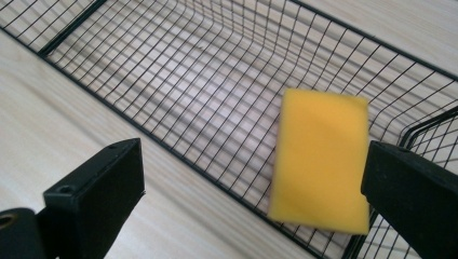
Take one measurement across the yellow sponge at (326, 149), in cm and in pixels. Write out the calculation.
True size ≈ 10.4 cm
Endpoints: (317, 227), (333, 94)
Size in the image = √((333 − 317)² + (227 − 94)²) = 134 px
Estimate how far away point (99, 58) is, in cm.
25.5
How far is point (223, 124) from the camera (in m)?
0.225
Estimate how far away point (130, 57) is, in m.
0.254
